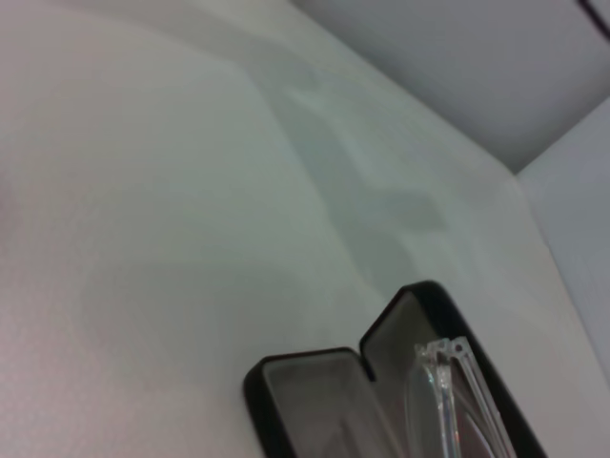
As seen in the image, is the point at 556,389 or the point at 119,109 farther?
the point at 556,389

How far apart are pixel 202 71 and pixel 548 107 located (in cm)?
42.1

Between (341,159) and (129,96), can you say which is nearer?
(129,96)

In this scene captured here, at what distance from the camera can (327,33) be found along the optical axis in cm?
58.0

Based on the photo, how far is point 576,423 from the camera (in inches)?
16.51

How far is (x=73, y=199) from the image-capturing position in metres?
0.265

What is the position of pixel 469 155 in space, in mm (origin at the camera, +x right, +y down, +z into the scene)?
(174, -83, 637)

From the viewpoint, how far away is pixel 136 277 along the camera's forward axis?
262 mm

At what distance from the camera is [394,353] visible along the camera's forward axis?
0.276 meters

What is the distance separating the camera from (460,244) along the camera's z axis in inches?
19.09

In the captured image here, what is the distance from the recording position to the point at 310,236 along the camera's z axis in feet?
1.186

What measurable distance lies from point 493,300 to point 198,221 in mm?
261

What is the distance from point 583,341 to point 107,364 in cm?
43.8

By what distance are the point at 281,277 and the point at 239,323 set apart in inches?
1.86

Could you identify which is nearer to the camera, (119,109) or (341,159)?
(119,109)

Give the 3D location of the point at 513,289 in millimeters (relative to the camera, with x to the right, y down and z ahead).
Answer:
(172, 50, 494)

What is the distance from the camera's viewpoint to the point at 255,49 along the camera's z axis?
1.515 ft

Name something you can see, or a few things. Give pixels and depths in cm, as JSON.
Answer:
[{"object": "case", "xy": [315, 382], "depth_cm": 27.6}]
